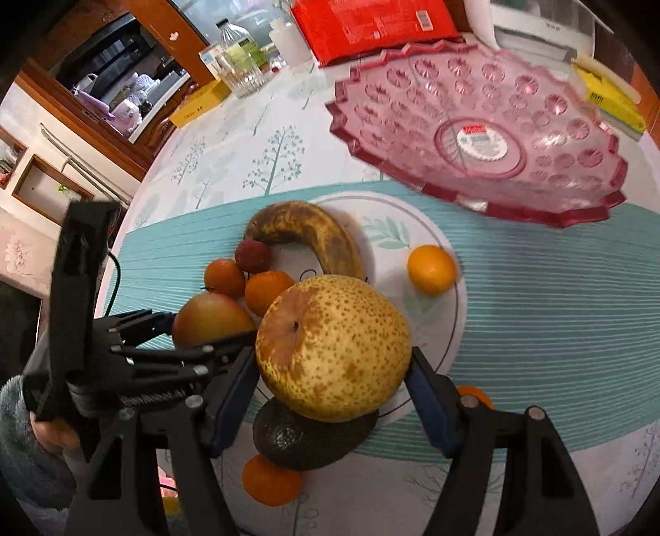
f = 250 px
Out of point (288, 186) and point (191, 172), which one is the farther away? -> Point (191, 172)
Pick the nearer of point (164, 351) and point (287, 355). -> Point (287, 355)
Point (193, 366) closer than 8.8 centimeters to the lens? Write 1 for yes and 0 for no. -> 0
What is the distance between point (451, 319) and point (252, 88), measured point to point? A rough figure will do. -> About 56 centimeters
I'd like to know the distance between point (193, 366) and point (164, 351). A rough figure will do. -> About 3 centimeters
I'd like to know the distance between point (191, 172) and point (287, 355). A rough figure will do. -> About 42 centimeters
